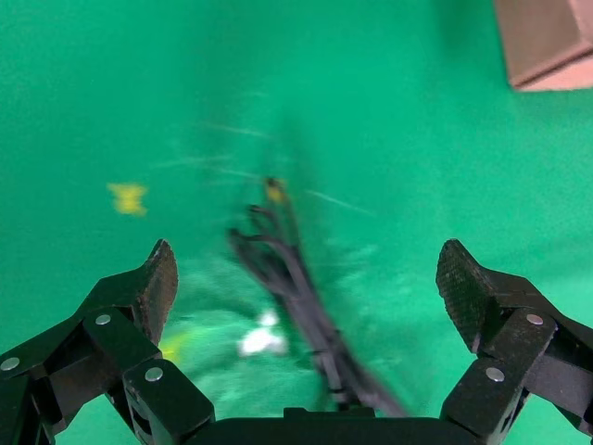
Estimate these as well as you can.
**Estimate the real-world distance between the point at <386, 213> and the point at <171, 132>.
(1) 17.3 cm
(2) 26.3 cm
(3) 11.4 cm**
3

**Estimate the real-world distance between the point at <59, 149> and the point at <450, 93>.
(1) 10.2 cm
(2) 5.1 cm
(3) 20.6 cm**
3

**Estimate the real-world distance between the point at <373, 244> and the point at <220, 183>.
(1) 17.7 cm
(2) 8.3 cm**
2

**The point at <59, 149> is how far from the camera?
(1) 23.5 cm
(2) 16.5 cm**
2

